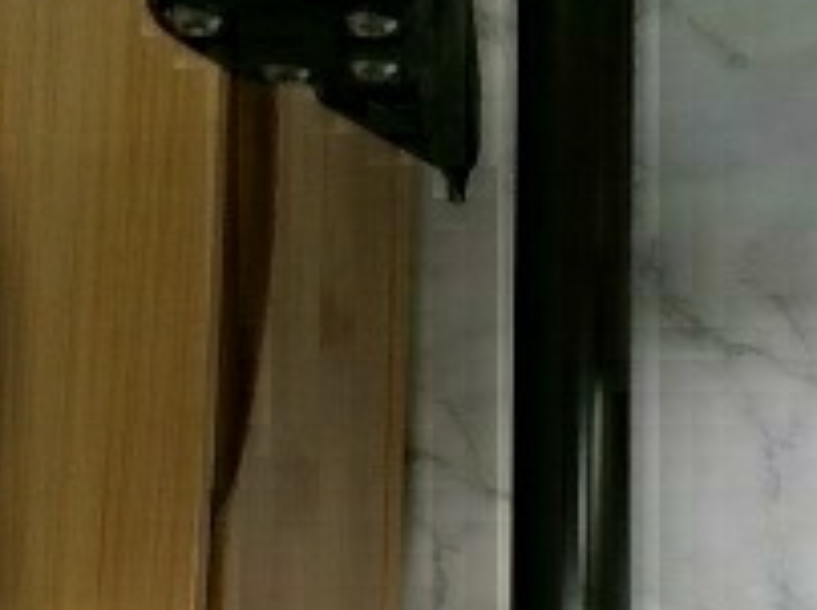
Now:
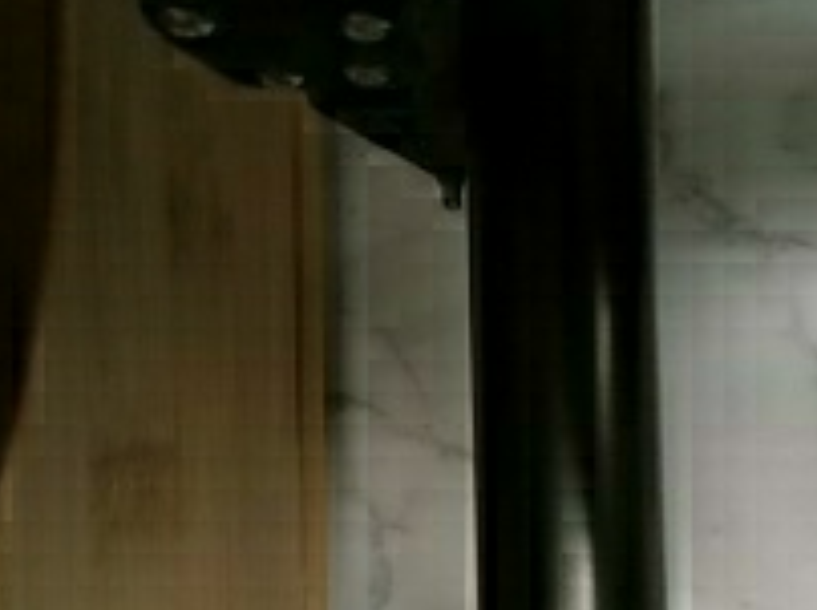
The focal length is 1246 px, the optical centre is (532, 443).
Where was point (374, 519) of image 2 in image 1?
[435, 542]
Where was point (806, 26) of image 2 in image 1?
[762, 196]
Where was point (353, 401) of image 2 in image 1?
[424, 455]
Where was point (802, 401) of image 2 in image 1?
[753, 465]
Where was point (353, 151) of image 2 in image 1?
[431, 273]
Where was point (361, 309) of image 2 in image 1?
[432, 387]
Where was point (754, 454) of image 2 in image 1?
[716, 503]
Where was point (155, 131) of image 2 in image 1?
[318, 261]
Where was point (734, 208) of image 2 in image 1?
[705, 322]
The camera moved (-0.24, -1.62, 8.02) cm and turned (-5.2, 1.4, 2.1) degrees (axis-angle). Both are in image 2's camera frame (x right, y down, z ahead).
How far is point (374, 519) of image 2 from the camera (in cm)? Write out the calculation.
Same point in image 1: (435, 542)
Lens distortion: small
With the camera's turn undone = (435, 542) rotated by (5.2, -1.4, -2.1) degrees = (406, 433)
Parallax in y = 433 - 519 = -86 px
Pixels from centre = 433 - 443 = -10 px
Depth = (focal length * move down - pixels from centre * move ahead) / parallax = (1246 * (-1.62) - (-10) * 8.02) / (-86) = (-2018.52 - (-80.2)) / (-86) = -1938.32 / (-86) = 22.5 cm
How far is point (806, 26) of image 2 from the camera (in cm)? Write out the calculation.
Same point in image 1: (762, 196)
Lens distortion: small
With the camera's turn undone = (762, 196) rotated by (5.2, -1.4, -2.1) degrees = (724, 69)
Parallax in x = 724 - 806 = -82 px
Pixels from centre = 724 - 532 = 192 px
Depth = (focal length * move right - pixels from centre * move ahead) / parallax = (1246 * (-0.24) - 192 * 8.02) / (-82) = (-299.04 - 1539.84) / (-82) = -1838.88 / (-82) = 22.4 cm
